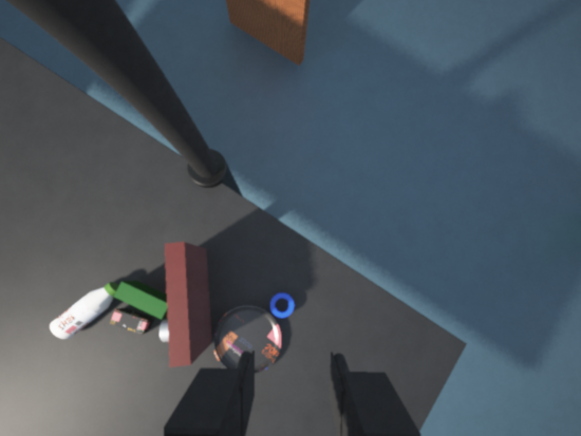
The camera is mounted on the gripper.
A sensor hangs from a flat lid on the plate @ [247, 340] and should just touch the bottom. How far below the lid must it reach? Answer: 1.1cm.
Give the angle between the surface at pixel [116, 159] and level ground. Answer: 0 deg.
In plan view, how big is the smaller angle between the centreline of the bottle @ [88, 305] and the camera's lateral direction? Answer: 41 deg.
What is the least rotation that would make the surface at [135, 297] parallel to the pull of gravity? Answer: 90 deg.
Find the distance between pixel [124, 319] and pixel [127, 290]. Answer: 6.9cm.
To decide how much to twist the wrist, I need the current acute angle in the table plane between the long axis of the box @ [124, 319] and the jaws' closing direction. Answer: 17 deg.
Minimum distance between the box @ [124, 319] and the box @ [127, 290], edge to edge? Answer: 2.2cm.
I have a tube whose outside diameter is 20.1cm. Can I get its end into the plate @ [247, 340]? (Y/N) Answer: N.
